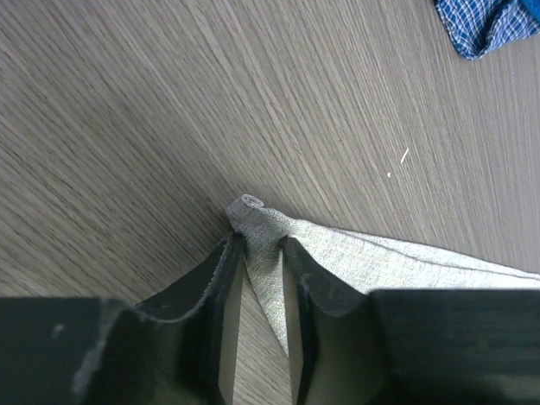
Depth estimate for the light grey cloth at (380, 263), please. 0.219 m
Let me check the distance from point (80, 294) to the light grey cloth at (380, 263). 0.171 m
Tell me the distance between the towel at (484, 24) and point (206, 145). 0.207 m
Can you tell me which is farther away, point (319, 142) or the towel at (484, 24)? the towel at (484, 24)
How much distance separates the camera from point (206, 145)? 0.136 m
